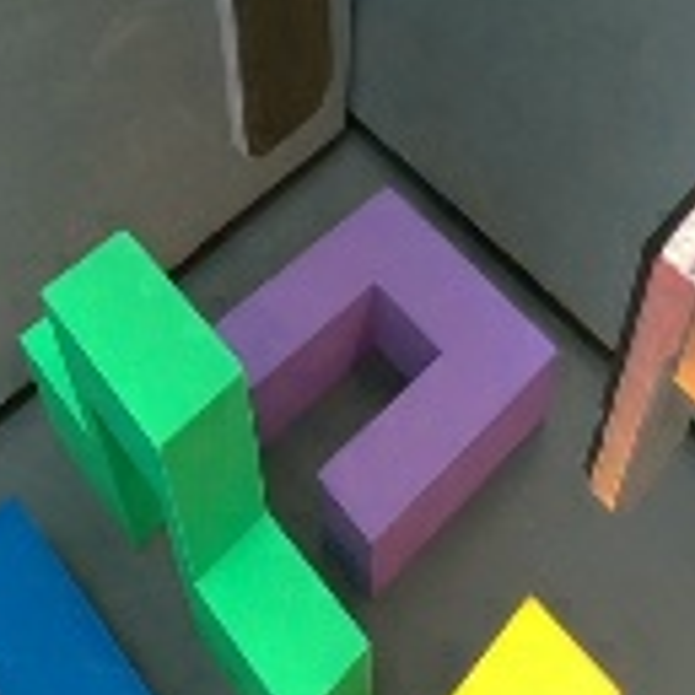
**Question:** 50cm — is point [13, 180] closer than that to the camera?
**Answer:** Yep

**Question:** 50cm — is point [196, 676] closer than that to the camera?
**Answer:** Yep

**Question:** 70cm — is point [223, 336] closer than that to the camera?
**Answer:** Yep

**Question:** 20cm — is point [110, 88] closer than that to the camera?
**Answer:** Nope

**Question:** 24cm — is point [390, 18] closer than that to the camera?
**Answer:** Nope

**Question:** 20cm — is point [676, 503] closer than that to the camera?
**Answer:** Nope

